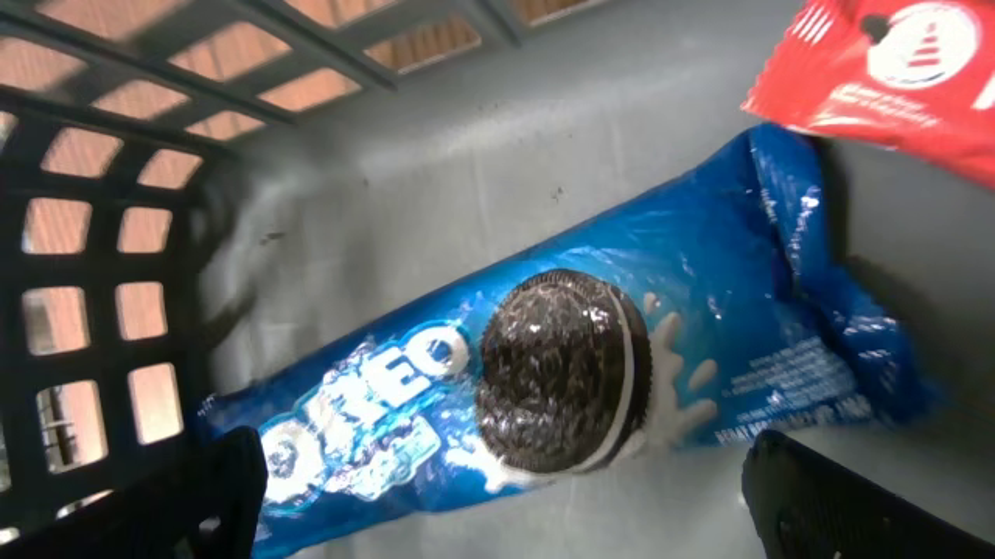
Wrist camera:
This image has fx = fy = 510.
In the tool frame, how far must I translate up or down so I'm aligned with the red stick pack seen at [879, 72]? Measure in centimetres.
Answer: up by 6.6
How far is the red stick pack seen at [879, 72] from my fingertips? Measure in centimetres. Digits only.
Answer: 10.2
